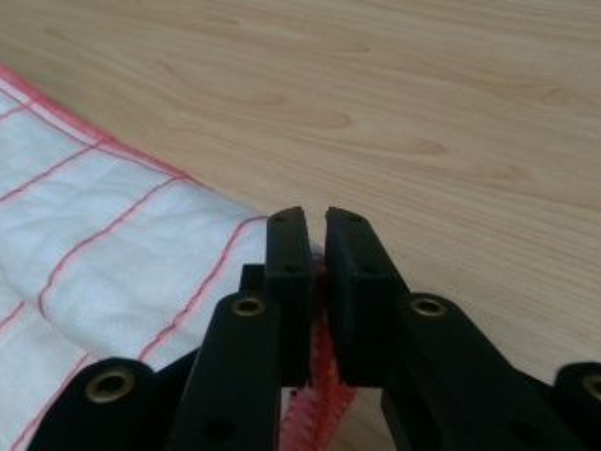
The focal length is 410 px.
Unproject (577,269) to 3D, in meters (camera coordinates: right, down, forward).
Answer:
(0.107, 0.017, 0.164)

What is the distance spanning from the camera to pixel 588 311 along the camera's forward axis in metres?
0.155

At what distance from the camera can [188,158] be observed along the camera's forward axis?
21.3 centimetres

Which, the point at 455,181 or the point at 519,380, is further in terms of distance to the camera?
the point at 455,181

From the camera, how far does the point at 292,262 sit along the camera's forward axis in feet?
0.265

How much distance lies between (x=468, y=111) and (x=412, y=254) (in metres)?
0.093

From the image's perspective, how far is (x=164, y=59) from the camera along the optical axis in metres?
0.267

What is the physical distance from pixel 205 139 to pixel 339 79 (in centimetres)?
8.6

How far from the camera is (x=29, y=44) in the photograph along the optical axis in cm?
29.5

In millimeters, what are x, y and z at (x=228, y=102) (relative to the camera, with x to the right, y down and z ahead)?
(-43, -72, 236)

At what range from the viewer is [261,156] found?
21.0cm

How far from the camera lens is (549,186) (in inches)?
7.36

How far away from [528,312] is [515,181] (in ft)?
0.208

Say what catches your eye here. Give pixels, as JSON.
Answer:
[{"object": "cloth", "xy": [46, 245]}]

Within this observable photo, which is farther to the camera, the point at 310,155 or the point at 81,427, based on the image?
the point at 310,155

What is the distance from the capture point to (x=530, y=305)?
0.157m

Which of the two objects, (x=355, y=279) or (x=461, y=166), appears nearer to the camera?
(x=355, y=279)
